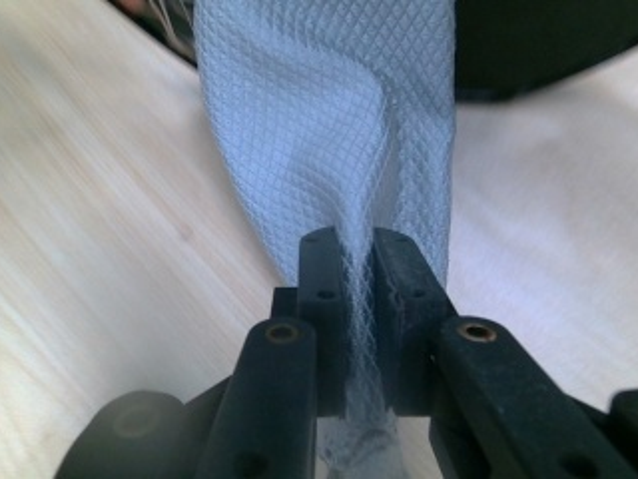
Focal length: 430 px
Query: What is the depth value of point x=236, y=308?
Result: About 14.9 centimetres.
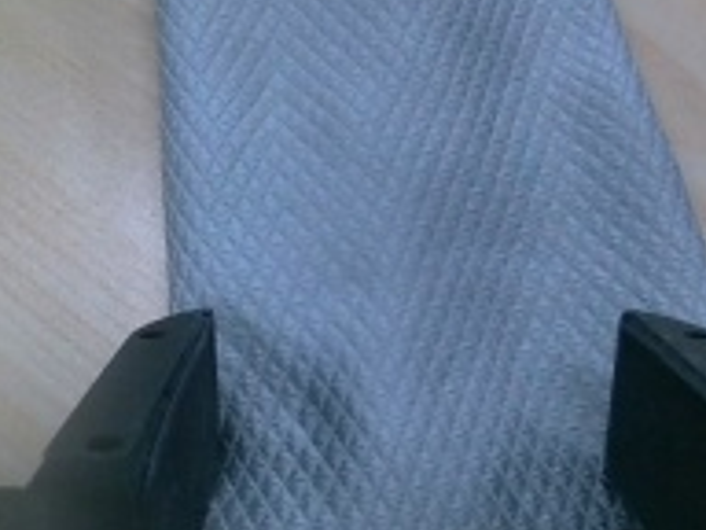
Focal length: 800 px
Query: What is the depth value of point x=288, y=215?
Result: About 10.7 centimetres.
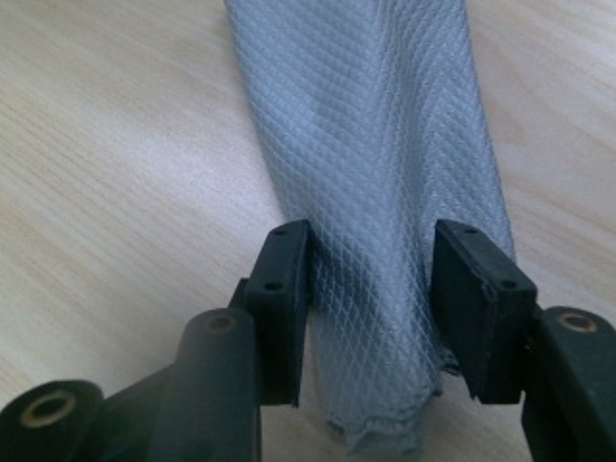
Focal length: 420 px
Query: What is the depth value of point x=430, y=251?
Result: About 9.4 centimetres.
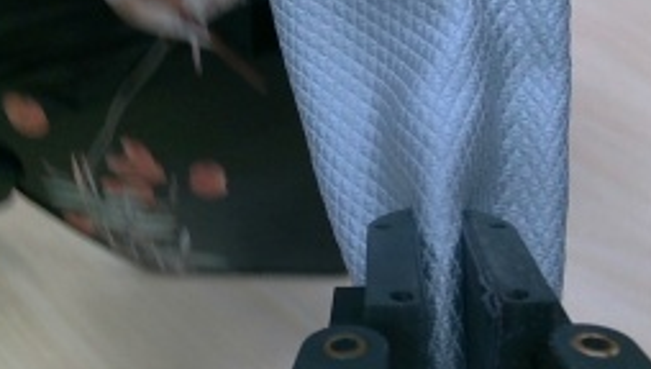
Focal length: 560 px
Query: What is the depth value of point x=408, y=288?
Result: About 7.7 centimetres.
